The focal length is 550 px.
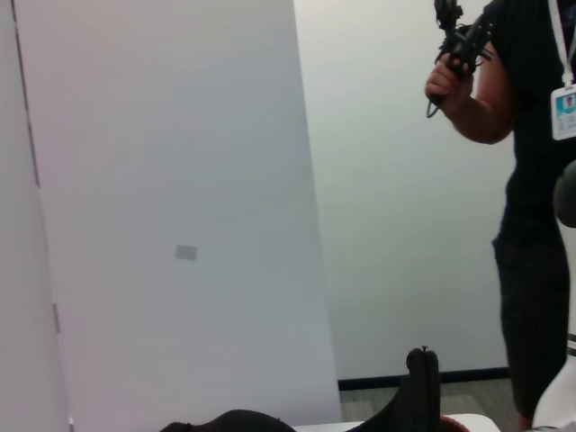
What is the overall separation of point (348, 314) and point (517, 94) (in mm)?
1711

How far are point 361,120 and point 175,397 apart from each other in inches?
76.88

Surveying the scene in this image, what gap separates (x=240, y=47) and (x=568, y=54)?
70.7 cm

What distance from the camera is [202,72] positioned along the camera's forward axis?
0.82 meters

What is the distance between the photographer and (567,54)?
1.12 meters

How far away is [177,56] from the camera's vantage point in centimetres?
81.5

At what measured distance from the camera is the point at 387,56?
8.336ft

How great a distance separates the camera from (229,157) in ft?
2.71

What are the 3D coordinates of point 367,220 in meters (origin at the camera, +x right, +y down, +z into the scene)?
(0.412, 0.012, 2.637)

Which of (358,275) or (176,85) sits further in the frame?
(358,275)

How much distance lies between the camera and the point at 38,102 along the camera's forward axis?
81.4 cm

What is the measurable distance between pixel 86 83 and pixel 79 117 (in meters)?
0.05

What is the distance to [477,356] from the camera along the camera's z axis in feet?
9.19

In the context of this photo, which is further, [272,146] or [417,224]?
[417,224]

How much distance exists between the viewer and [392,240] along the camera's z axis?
2656 mm

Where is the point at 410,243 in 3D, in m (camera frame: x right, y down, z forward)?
(0.624, 0.121, 2.660)

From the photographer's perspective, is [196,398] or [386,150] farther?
[386,150]

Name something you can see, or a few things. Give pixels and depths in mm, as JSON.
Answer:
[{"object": "person", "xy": [531, 179], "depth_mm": 1211}]
